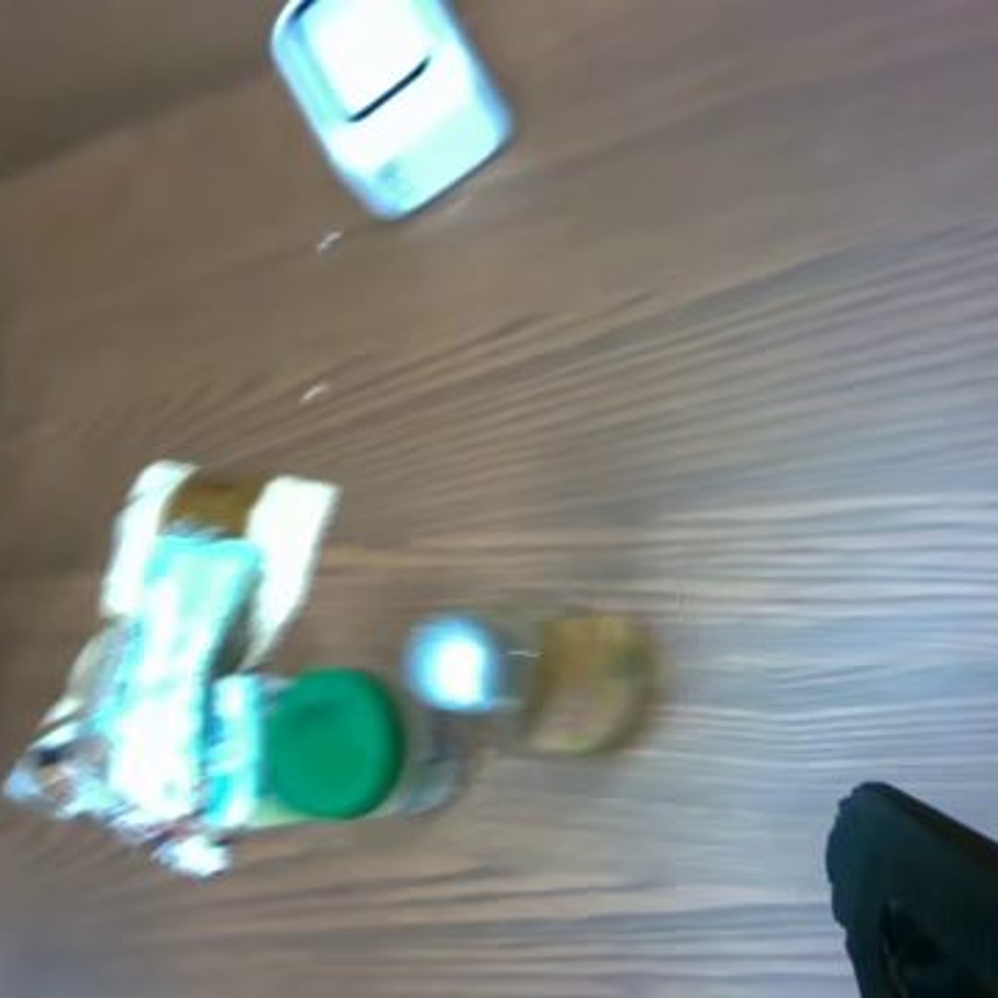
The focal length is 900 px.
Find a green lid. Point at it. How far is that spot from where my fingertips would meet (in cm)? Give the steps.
Where the fingertips would meet: at (400, 825), depth ≈ 9.5 cm
Green lid: at (334, 730), depth ≈ 39.5 cm
Ahead = object depth − fingertip depth = 39.5 − 9.5 = 30.0 cm
Right of the fingertips ≈ -3.0 cm
Down from the fingertips ≈ 6.8 cm
Straight-line distance = √(ahead² + right² + down²) = √(30.0² + (-3.0)² + 6.8²) = 30.9 cm
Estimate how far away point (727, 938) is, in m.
0.372
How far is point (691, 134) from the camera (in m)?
0.475
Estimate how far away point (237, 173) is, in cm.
65.3
